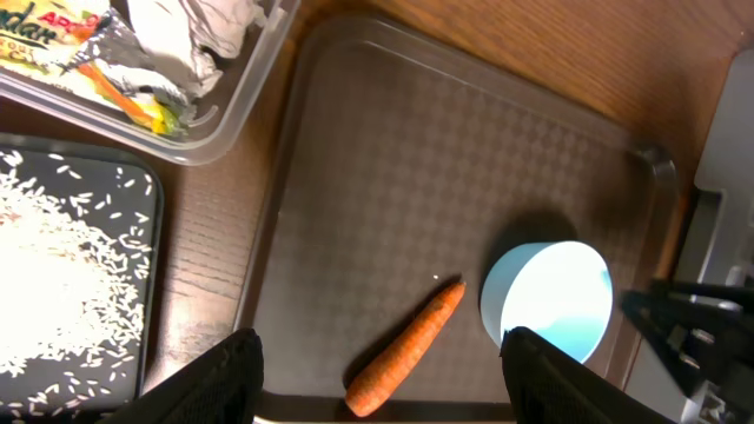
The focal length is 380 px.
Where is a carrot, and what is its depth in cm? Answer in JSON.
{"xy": [378, 381], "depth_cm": 28.8}
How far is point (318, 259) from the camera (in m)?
0.285
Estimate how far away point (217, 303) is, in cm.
26.6
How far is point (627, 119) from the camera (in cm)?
38.2
